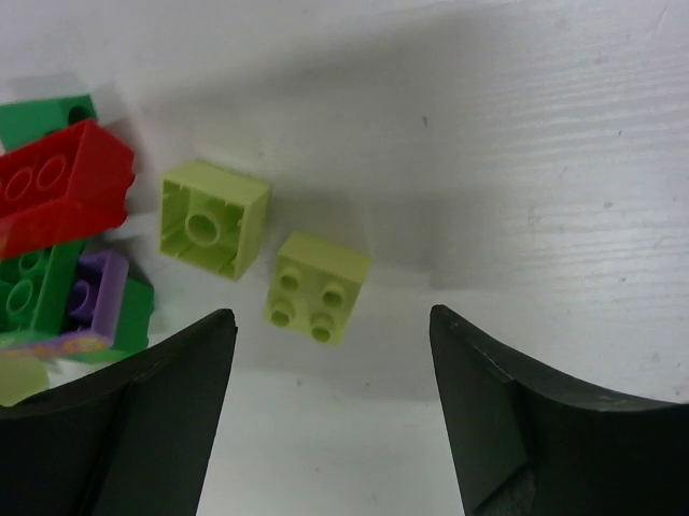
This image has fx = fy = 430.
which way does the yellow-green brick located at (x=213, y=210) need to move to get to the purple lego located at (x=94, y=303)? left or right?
left
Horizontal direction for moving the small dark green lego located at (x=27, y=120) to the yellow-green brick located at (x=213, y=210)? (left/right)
right
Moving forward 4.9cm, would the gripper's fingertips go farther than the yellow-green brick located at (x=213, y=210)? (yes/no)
Yes
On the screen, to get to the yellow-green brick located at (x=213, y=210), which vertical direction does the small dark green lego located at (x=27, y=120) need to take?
down
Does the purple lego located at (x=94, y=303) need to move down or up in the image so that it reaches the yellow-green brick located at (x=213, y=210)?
up
